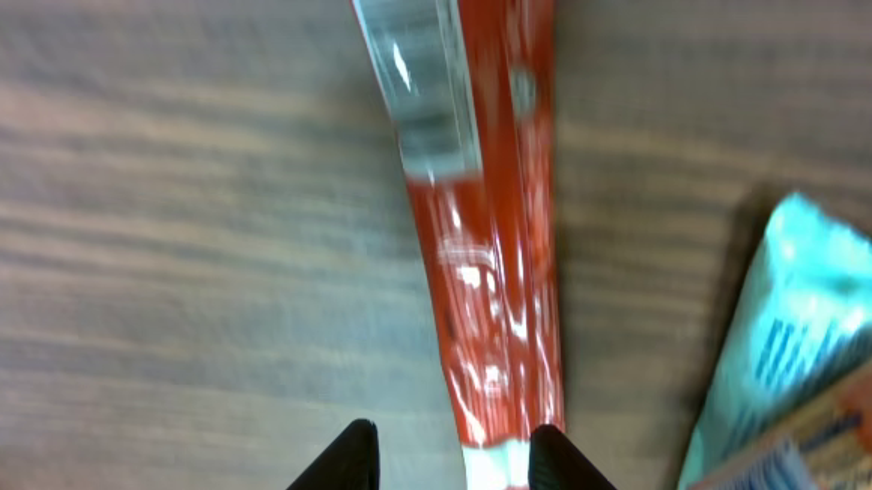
Question: Determine the lateral and vertical displacement of the end effector required to align it with the teal-orange pack at (x=824, y=391) in the end effector's frame.
Options: 7.1 cm to the right, 1.0 cm up | 7.1 cm to the left, 1.0 cm up
Answer: 7.1 cm to the right, 1.0 cm up

Question: Is the red stick pack at (x=493, y=226) within a radius of 2 cm around the gripper fingertips?
Options: No | Yes
Answer: No

Question: how far away is the teal-orange pack at (x=824, y=391) from the camera in this shot
Options: 20.1 cm | 9.4 cm
Answer: 9.4 cm

